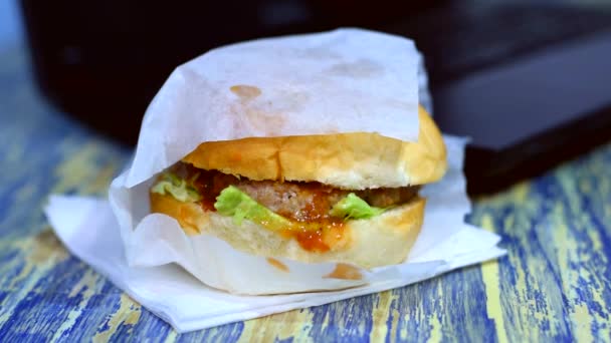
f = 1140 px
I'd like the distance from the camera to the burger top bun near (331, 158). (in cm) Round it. 45 centimetres
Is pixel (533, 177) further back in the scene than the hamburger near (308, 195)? yes
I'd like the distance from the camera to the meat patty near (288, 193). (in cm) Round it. 45 centimetres
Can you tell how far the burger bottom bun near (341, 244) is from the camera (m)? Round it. 0.45 metres
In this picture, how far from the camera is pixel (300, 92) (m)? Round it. 0.46 metres
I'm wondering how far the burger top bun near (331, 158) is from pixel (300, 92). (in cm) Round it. 3 centimetres
